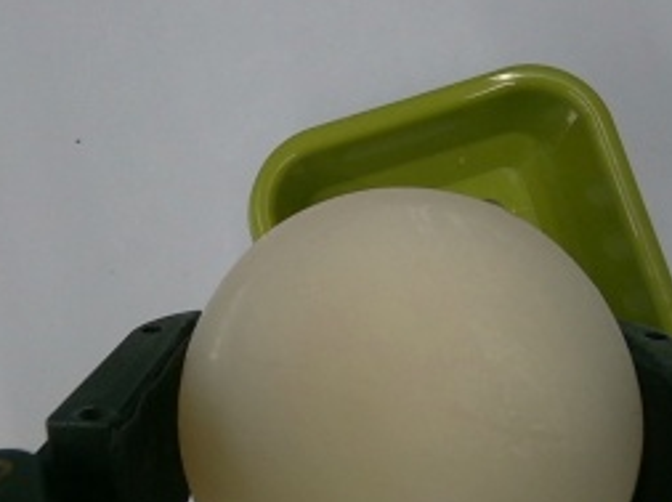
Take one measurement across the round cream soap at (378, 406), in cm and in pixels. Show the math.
True span ≈ 6.3 cm
Edge pixels: (181, 406), (638, 406)
Apparent span = 638 - 181 = 457 px
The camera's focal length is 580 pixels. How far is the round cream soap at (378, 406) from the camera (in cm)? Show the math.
Depth = focal length * true span / apparent span = 580 * 6.3 / 457 = 8.0 cm
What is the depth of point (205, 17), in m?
0.191
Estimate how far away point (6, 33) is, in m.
0.198
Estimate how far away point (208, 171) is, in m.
0.184
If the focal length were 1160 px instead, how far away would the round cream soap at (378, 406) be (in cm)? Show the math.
Depth = focal length * true span / apparent span = 1160 * 6.3 / 457 = 16.0 cm
